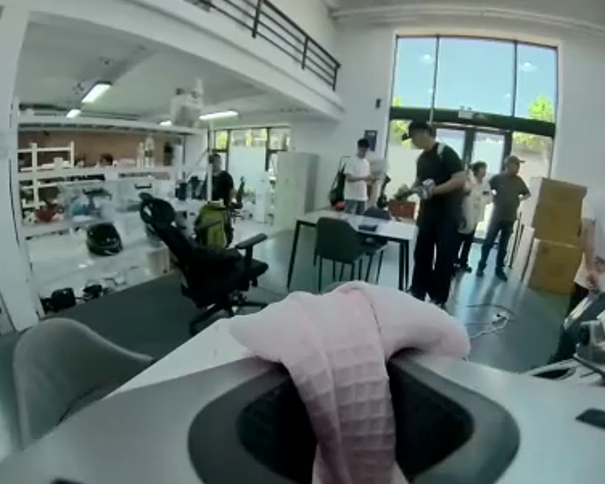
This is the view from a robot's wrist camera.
[request] Quick one: depth of the surface at (338, 256) in m? Tell me briefly.
[reply] 2.13 meters.
[request] What's the z-distance of the surface at (341, 28) from the camera in m? Tell me briefly.
[reply] The surface at (341, 28) sits about 4.37 meters away.
[request] At what distance from the camera does the surface at (192, 87) appear in m? Tell me briefly.
[reply] I'd say 2.45 meters.
[request] How far is the surface at (192, 87) located from the surface at (129, 270) in m? Tell me briefly.
[reply] It's about 2.18 meters.
[request] How far does the surface at (129, 270) lie from the point of view of this shot in m? Tell me briefly.
[reply] That's 2.54 meters.
